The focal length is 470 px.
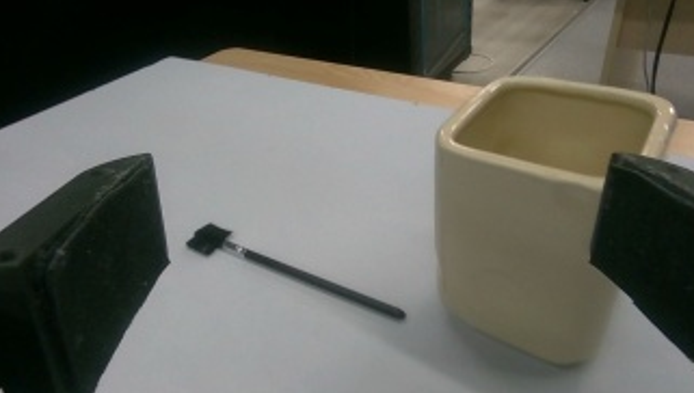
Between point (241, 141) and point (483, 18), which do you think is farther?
point (483, 18)

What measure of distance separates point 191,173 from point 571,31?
2.705 m

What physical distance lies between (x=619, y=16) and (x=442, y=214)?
58.00 inches

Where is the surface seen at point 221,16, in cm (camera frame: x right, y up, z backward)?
(-28.5, 41.1, -105.4)

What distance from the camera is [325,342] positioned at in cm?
24.8

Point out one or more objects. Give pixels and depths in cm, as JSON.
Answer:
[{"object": "cup", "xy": [543, 210], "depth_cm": 17.5}, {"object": "brush", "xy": [292, 273], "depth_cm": 28.8}]

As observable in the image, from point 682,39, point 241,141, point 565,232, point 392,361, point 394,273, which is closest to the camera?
point 565,232

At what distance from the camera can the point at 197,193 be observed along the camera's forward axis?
37.5cm

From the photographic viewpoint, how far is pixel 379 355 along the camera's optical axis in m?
0.238

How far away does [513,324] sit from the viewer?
0.715 feet

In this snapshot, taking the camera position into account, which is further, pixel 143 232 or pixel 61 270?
pixel 143 232

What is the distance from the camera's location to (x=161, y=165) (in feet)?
1.373

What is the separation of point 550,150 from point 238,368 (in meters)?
0.195

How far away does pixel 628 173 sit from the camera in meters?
0.083

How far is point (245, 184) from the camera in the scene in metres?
0.377

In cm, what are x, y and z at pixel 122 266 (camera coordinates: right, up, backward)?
(-3.7, -1.1, -7.6)

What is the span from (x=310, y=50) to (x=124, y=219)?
139.5cm

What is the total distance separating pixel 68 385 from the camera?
2.56 inches
